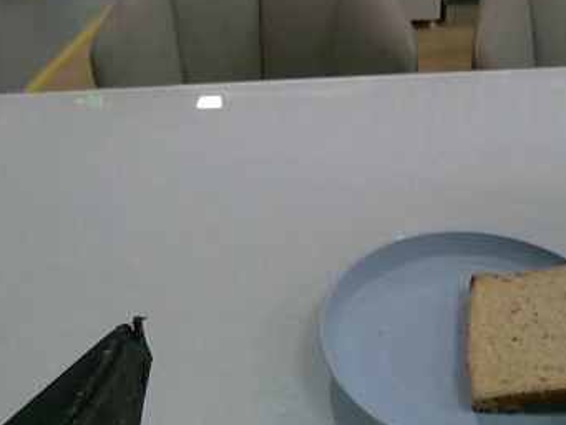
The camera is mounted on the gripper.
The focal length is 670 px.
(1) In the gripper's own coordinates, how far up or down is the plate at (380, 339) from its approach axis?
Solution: Down 24.9cm
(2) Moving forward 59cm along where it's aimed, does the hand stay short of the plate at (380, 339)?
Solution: No
